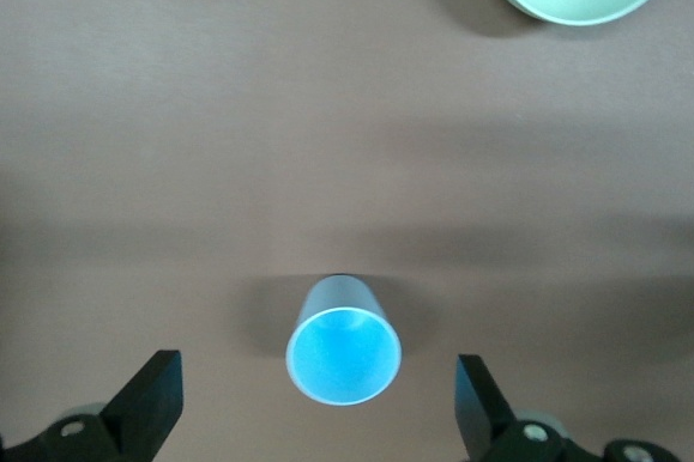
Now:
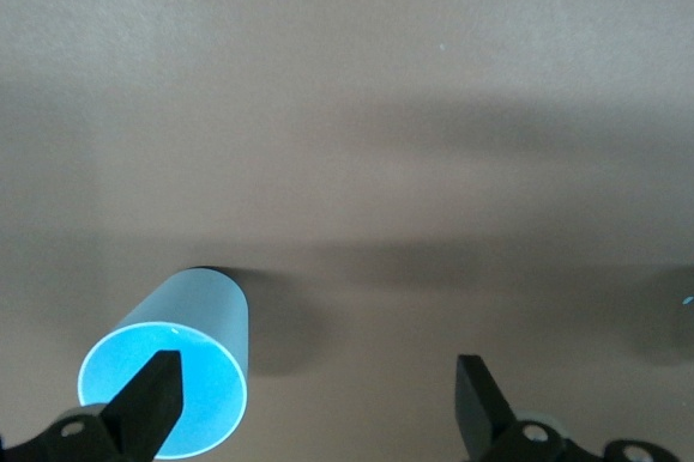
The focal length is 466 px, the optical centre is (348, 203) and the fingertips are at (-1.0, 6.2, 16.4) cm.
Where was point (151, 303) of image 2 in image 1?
[314, 300]
